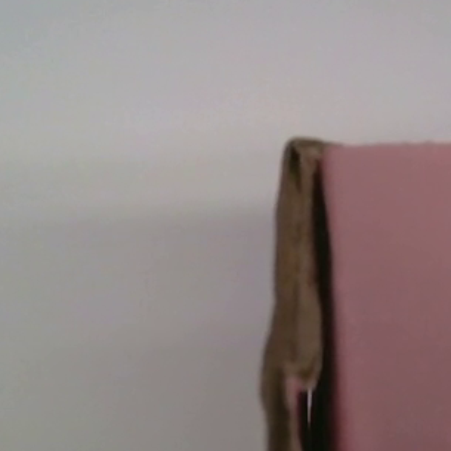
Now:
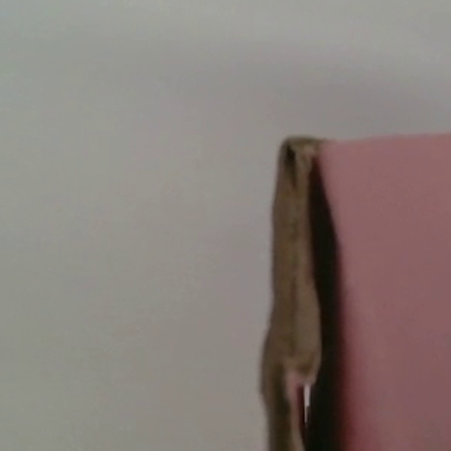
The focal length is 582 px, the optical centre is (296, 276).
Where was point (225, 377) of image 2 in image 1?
[212, 377]
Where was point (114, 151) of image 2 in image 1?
[31, 175]
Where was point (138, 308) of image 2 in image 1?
[93, 327]
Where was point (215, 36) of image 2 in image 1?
[116, 44]
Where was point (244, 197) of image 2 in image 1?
[186, 187]
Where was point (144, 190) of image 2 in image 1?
[73, 205]
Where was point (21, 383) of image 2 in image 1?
out of view
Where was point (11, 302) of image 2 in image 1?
out of view
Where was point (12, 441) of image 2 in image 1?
out of view
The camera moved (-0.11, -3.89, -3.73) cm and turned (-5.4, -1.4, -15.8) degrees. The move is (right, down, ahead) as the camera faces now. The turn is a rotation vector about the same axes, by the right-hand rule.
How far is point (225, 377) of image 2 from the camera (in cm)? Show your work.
In image 1: (212, 377)
Lens distortion: small
With the camera's turn undone = (212, 377) rotated by (5.4, 1.4, 15.8) degrees = (211, 297)
Disparity in y = 297 − 377 = -80 px
Pixels from centre = 297 − 276 = 21 px
Depth = (focal length × move down − pixels from centre × move ahead) / disparity = (582 × (-3.89) − 21 × (-3.73)) / (-80) = (-2263.98 − (-78.33)) / (-80) = -2185.65 / (-80) = 27.3 cm
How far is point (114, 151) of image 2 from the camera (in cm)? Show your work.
In image 1: (31, 175)
Lens distortion: small
With the camera's turn undone = (31, 175) rotated by (5.4, 1.4, 15.8) degrees = (87, 51)
Disparity in y = 51 − 151 = -100 px
Pixels from centre = 51 − 276 = -225 px
Depth = (focal length × move down − pixels from centre × move ahead) / disparity = (582 × (-3.89) − (-225) × (-3.73)) / (-100) = (-2263.98 − 839.25) / (-100) = -3103.23 / (-100) = 31.0 cm
